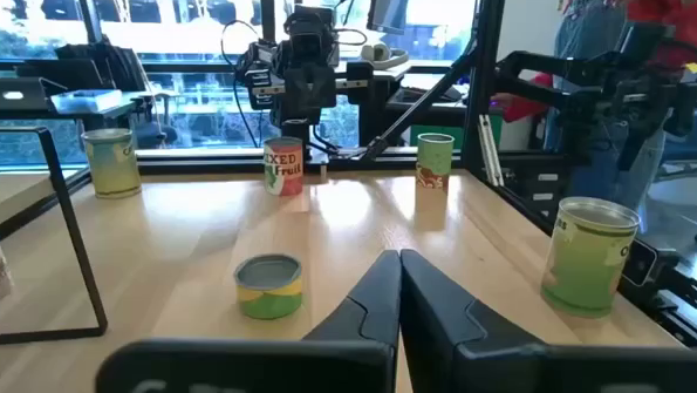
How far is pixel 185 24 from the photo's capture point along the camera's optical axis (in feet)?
9.38

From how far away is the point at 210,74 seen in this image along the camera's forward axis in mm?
2985

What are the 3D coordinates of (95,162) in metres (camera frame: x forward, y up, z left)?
(0.604, 0.053, 0.397)

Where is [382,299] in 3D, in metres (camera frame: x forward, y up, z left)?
(0.072, -0.020, -0.007)

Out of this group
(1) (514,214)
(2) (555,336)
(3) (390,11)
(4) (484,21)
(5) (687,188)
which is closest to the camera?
(2) (555,336)

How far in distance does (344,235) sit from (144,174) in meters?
0.46

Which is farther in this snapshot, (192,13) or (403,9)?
(192,13)

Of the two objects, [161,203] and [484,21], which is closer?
[161,203]

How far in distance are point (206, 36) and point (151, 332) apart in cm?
301.8

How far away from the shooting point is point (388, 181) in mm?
718

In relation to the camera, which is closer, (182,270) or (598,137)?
(182,270)

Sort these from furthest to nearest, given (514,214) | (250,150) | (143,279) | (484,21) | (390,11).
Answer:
(390,11)
(250,150)
(484,21)
(514,214)
(143,279)

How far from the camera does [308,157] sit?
0.76 meters

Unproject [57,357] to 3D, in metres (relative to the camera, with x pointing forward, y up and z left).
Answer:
(0.314, -0.132, 0.238)

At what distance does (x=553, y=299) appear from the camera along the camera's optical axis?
0.38m

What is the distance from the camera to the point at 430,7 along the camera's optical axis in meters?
3.12

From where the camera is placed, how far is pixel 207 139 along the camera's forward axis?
3107 millimetres

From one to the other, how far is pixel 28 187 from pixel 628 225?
467 millimetres

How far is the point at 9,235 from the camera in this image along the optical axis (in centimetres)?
50.3

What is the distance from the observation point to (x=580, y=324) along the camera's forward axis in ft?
1.15

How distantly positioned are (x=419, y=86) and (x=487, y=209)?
766mm

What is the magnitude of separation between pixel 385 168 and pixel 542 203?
1.217ft

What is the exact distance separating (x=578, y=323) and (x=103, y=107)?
2067mm
